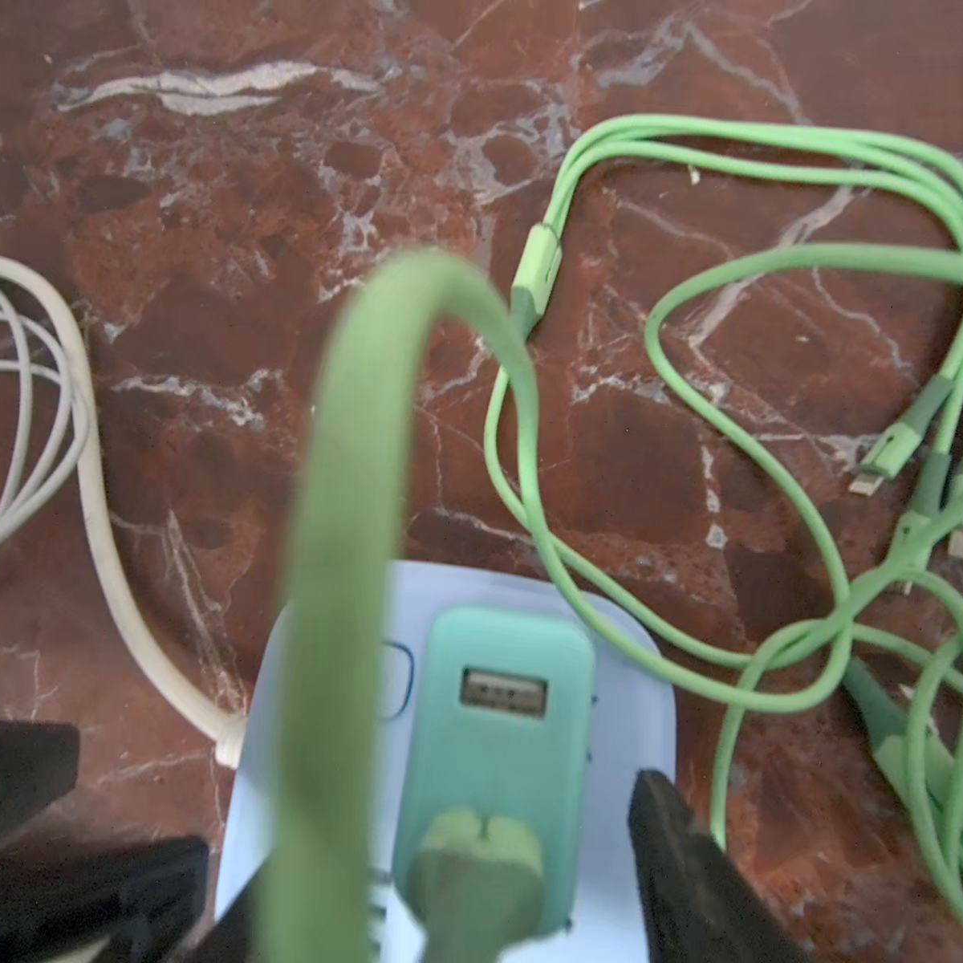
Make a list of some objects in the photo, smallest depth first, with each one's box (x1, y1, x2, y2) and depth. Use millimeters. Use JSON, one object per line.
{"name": "teal usb charger", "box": [392, 607, 595, 936], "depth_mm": 77}
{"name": "white power strip", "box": [215, 562, 677, 963], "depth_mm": 118}

